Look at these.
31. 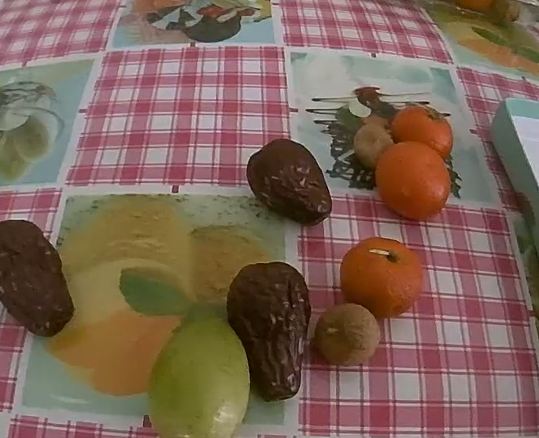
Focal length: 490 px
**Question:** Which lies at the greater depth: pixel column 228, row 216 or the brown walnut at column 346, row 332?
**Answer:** pixel column 228, row 216

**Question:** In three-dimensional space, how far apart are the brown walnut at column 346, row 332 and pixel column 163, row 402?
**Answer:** 3.0 inches

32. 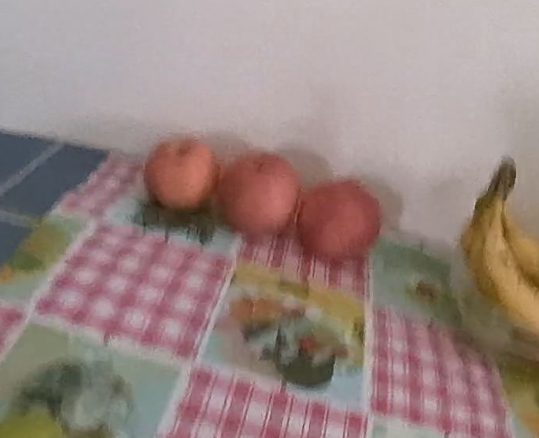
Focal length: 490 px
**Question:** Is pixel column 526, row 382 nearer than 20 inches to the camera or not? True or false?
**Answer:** true

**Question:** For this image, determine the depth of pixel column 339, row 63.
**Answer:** 18.6 inches

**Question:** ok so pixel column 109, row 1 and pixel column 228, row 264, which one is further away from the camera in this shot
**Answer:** pixel column 109, row 1

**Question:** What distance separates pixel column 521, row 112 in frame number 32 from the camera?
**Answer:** 17.8 inches

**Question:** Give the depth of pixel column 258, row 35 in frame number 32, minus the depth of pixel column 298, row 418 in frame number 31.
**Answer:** 11.2 inches

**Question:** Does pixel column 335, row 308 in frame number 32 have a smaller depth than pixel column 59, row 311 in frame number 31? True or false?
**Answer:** false

